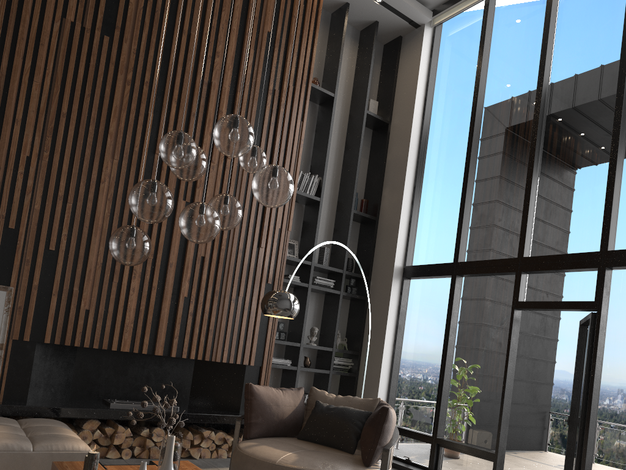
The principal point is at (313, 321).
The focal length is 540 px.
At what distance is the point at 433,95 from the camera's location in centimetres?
716

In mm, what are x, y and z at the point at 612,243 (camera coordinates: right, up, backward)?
(2754, 719, -4915)

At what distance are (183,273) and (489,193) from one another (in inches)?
141

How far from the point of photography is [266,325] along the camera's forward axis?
6.16m

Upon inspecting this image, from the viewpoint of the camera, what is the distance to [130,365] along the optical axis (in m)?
5.72

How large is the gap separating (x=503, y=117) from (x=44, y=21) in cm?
480

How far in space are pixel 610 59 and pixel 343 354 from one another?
4485mm

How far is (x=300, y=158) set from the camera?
6320 millimetres

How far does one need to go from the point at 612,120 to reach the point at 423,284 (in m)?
2.66

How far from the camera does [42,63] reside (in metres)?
4.75

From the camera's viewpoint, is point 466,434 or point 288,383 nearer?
point 466,434

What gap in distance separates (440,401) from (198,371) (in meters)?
2.80

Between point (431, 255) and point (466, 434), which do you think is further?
point (431, 255)

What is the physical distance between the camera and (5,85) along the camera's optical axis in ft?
15.1

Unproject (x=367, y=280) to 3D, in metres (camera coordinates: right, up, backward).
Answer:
(0.73, 0.56, -7.24)

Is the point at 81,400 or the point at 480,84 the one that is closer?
the point at 81,400

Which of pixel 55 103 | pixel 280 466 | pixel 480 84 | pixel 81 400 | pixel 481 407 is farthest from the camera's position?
pixel 480 84

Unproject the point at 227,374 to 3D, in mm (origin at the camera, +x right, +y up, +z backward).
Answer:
(-974, -596, -6069)

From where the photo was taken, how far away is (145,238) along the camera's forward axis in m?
3.13

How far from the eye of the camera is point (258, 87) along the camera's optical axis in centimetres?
597

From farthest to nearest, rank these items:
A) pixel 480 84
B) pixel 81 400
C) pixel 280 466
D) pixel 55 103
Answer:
pixel 480 84 > pixel 81 400 > pixel 55 103 > pixel 280 466

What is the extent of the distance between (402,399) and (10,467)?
4.54m

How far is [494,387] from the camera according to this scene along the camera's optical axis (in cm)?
575
